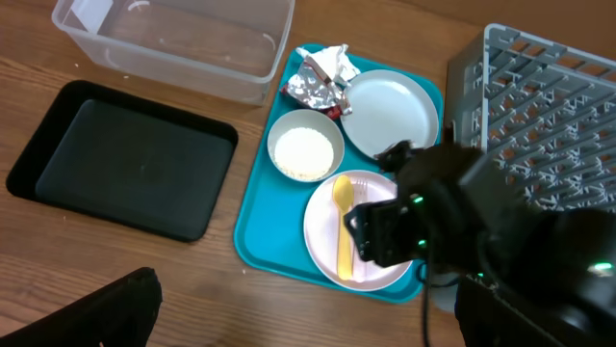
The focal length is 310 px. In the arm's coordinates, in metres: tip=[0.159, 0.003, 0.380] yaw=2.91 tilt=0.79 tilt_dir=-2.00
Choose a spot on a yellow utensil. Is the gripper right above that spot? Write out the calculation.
Yellow utensil: at (343, 187)
Where the gripper would land: (257, 276)
Gap right in the image ≈ 0.130 m
Gap up in the image ≈ 0.138 m
Image right, in the arm's axes = (cos(yaw), sin(yaw)) = (cos(2.91), sin(2.91)) = (-0.973, 0.230)
Image up, in the arm's axes = (-sin(yaw), cos(yaw)) = (-0.230, -0.973)
Move = gap right · image right + gap up · image up = 0.130 · (-0.973, 0.230) + 0.138 · (-0.230, -0.973) = (-0.158, -0.104) m
Goal = tip + move = (0.159, 0.003) + (-0.158, -0.104) = (0.001, -0.101) m
Distance to move = √((-0.158)² + (-0.104)²) = 0.189 m
Lined up (within 0.02 m)? 0.189 ≥ 0.02, so no
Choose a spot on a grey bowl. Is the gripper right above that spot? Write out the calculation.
Grey bowl: at (300, 119)
Where the gripper would land: (257, 276)
Gap right in the image ≈ 0.056 m
Gap up in the image ≈ 0.246 m
Image right, in the arm's axes = (cos(yaw), sin(yaw)) = (cos(2.91), sin(2.91)) = (-0.973, 0.230)
Image up, in the arm's axes = (-sin(yaw), cos(yaw)) = (-0.230, -0.973)
Move = gap right · image right + gap up · image up = 0.056 · (-0.973, 0.230) + 0.246 · (-0.230, -0.973) = (-0.111, -0.226) m
Goal = tip + move = (0.159, 0.003) + (-0.111, -0.226) = (0.048, -0.223) m
Distance to move = √((-0.111)² + (-0.226)²) = 0.252 m
Lined up (within 0.02 m)? 0.252 ≥ 0.02, so no
